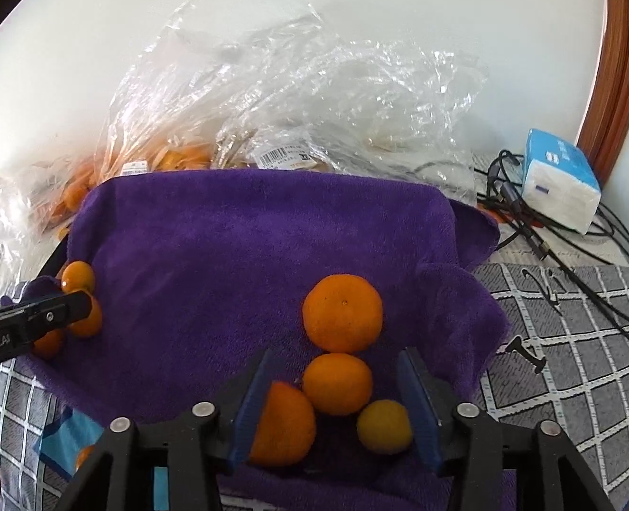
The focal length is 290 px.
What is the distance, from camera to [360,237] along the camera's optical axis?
8.37 inches

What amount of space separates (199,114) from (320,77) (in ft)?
0.465

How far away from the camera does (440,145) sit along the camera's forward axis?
270 millimetres

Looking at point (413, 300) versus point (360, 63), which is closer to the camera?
point (413, 300)

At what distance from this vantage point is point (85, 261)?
0.210 metres

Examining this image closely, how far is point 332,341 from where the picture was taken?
0.138 m

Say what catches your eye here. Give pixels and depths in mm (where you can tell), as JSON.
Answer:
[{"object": "grey checked cloth", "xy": [591, 336]}, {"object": "bigger orange", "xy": [343, 319], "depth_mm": 135}, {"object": "purple towel", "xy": [245, 250], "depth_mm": 213}, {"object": "blue tissue pack", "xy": [560, 186], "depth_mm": 208}]

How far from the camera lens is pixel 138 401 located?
136 millimetres

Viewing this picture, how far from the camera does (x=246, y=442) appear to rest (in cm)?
7.0

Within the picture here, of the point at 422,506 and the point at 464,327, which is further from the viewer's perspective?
the point at 464,327

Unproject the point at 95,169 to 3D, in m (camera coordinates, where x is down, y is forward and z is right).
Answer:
(-0.125, 0.309, -0.306)

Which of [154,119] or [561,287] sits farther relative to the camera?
[154,119]

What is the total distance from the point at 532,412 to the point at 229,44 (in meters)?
0.406

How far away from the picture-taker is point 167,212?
0.248 meters

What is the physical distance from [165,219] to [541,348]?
31.6 cm

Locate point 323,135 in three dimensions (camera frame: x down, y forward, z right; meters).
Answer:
(-0.109, 0.249, 0.007)

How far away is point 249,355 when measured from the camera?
157mm

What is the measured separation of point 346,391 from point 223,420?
64 mm
